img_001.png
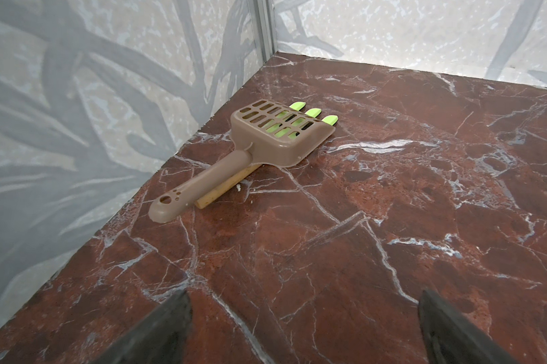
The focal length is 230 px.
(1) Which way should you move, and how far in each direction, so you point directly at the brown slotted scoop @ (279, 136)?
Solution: To point right at the brown slotted scoop @ (279, 136), I need to shift 2.3 centimetres left and 2.1 centimetres up.
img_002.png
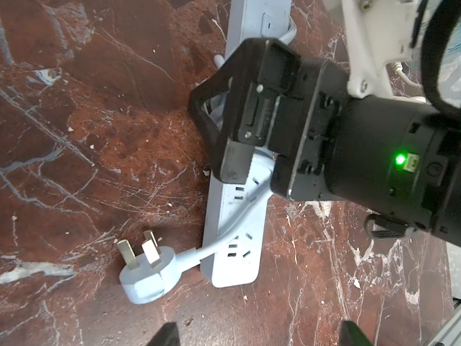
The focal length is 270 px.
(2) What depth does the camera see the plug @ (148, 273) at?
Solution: By my estimate, the plug @ (148, 273) is 17.9 centimetres from the camera.
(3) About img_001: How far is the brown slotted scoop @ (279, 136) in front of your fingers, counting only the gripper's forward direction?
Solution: The approach-axis offset between the TCP and the brown slotted scoop @ (279, 136) is 14.3 centimetres.
